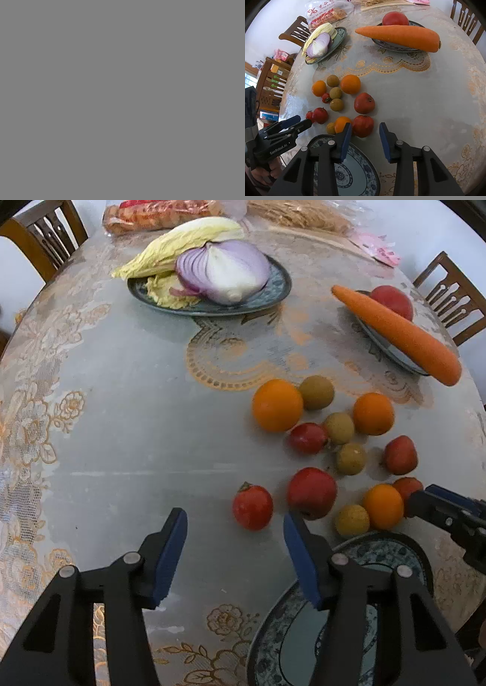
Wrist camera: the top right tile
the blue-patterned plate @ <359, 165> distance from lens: 12.7 cm
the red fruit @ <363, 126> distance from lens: 12.4 cm
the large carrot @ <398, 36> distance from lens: 12.1 cm
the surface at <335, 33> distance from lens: 24.8 cm
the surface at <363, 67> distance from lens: 18.3 cm
